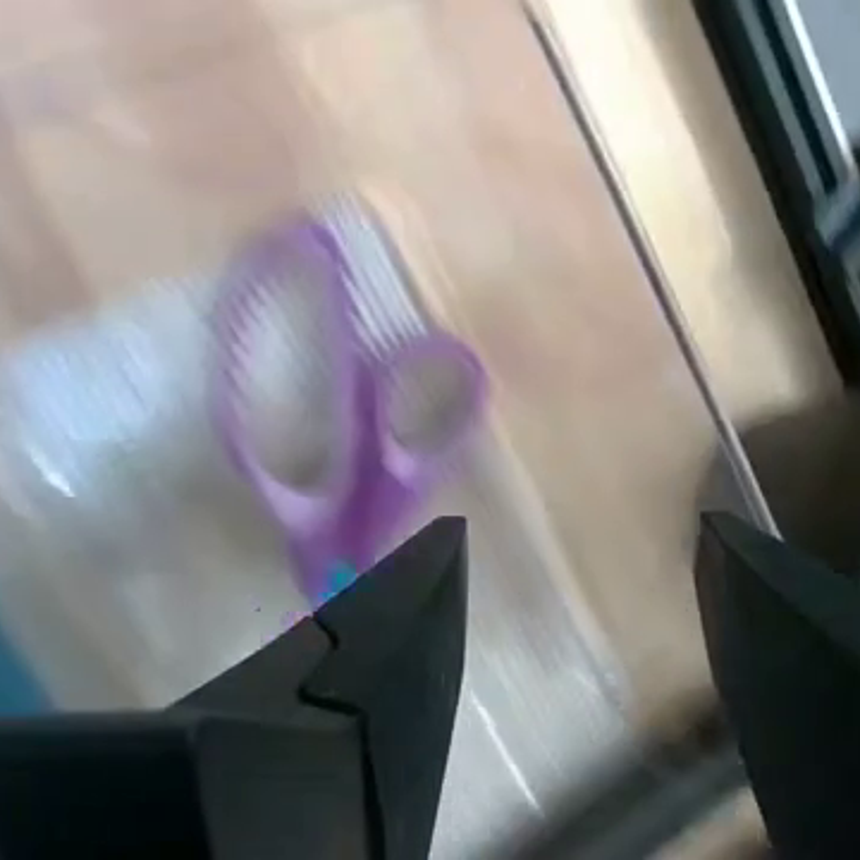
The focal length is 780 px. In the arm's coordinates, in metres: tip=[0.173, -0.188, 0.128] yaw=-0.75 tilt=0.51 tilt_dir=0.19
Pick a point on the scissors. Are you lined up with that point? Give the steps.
Scissors: pixel (340, 517)
Where the gripper would land: (419, 502)
Gap right in the picture ~ -0.025 m
Gap up in the picture ~ -0.003 m
Picture right, in the arm's axes = (cos(yaw), sin(yaw)) = (cos(-0.75), sin(-0.75)) = (0.732, -0.682)
Picture up, in the arm's axes = (-sin(yaw), cos(yaw)) = (0.682, 0.732)
Move = gap right * picture right + gap up * picture up = -0.025 * (0.732, -0.682) + (-0.003) * (0.682, 0.732) = (-0.020, 0.015) m
Goal = tip + move = (0.173, -0.188) + (-0.020, 0.015) = (0.153, -0.173) m
Length of the move = sqrt((-0.020)**2 + 0.015**2) = 0.025 m
Lined up (within 0.02 m)? 0.025 >= 0.02, so no
